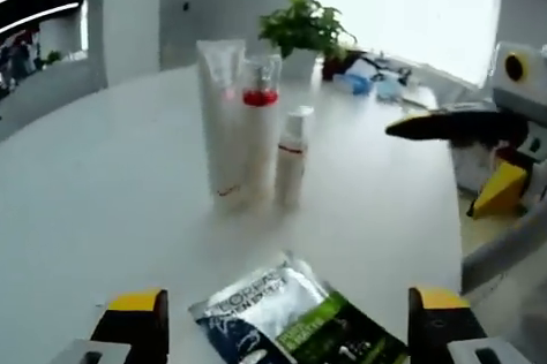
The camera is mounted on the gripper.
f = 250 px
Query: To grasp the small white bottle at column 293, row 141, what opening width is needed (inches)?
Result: 1.2
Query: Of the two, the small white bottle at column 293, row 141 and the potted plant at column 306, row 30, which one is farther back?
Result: potted plant
